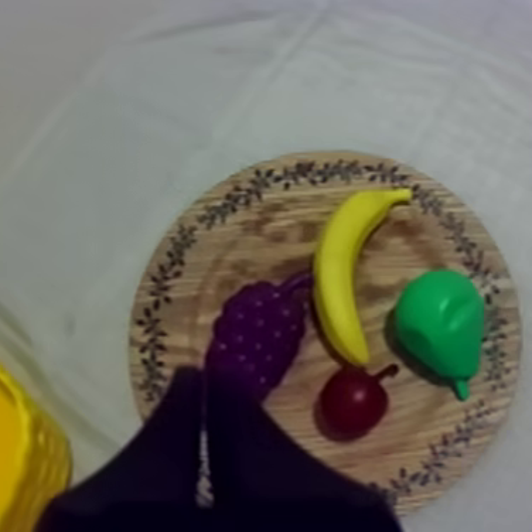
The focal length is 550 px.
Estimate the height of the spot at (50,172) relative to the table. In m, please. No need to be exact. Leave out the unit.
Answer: 0.00
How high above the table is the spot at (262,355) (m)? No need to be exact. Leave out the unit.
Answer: 0.05
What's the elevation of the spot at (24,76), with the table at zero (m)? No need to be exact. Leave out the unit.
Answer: 0.07
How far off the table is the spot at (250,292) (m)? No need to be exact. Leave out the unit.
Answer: 0.05
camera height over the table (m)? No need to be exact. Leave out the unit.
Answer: 0.44
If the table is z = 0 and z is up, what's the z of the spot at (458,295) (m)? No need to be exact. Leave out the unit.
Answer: 0.06
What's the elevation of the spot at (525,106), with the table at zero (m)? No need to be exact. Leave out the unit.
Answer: 0.00
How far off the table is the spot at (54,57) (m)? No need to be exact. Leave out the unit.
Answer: 0.05
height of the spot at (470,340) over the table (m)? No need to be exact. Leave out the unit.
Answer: 0.05
